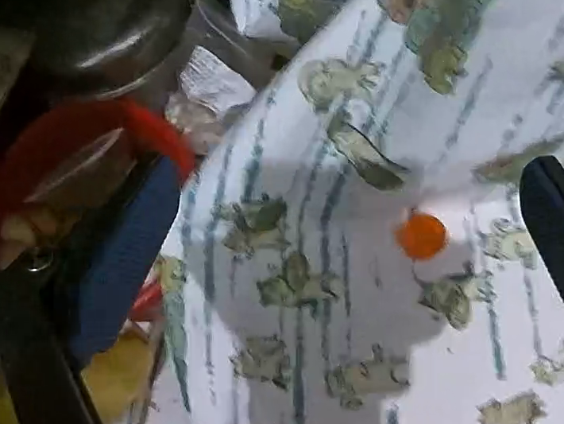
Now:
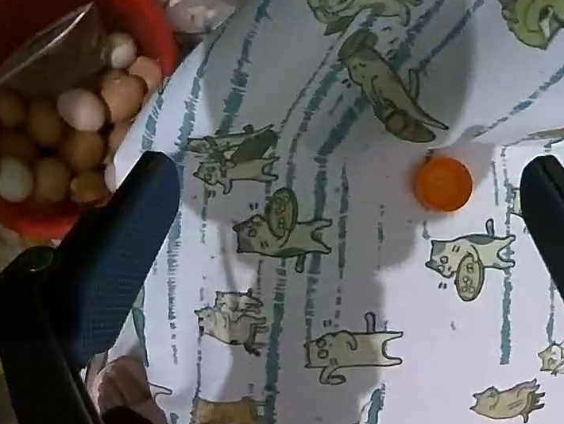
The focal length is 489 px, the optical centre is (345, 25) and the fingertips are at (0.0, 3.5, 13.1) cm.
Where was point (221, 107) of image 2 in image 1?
[244, 176]
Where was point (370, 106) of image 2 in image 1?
[353, 167]
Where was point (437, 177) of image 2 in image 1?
[418, 231]
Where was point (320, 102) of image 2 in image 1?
[317, 173]
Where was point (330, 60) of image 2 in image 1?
[320, 136]
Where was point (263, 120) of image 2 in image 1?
[275, 189]
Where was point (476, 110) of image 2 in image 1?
[423, 151]
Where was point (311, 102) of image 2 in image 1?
[310, 174]
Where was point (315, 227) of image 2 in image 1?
[324, 280]
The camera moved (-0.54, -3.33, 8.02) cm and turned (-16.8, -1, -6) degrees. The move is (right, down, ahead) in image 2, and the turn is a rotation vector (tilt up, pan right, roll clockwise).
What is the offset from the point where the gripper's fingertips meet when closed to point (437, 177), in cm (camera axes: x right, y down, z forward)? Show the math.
In image 1: (418, 231)
Lens distortion: too large to triangulate
Depth by eye ≈ 25.6 cm
Right of the camera ≈ 5.1 cm
Down from the camera ≈ 8.3 cm
Offset = (right, down, depth) - fingertips = (5.1, 8.3, 25.6) - (0.0, 3.5, 13.1) = (5.1, 4.8, 12.5) cm
Would closing now pinch that exact spot? no
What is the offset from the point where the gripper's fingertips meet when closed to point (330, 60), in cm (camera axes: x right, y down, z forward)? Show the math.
In image 1: (320, 136)
Lens distortion: small
Without the rotation = (320, 136) rotated by (16.8, 1, 6) degrees = (325, -12)
Shift in y = -12 - 60 = -72 px
Pixels from centre = -12 - 25 = -37 px
Depth = (focal length × move down - pixels from centre × move ahead) / shift = (489 × (-3.33) - (-37) × 8.02) / (-72) = (-1628.37 - (-296.74)) / (-72) = -1331.63 / (-72) = 18.5 cm
Right of the camera = (x - centre x) × depth / focal length = (330 - 345) × 18.5 / 489 = -0.6 cm
Down from the camera = (y - centre y) × depth / focal length = (60 - 25) × 18.5 / 489 = 1.3 cm
Offset = (right, down, depth) - fingertips = (-0.6, 1.3, 18.5) - (0.0, 3.5, 13.1) = (-0.6, -2.2, 5.4) cm
Would closing now pinch that exact spot? no
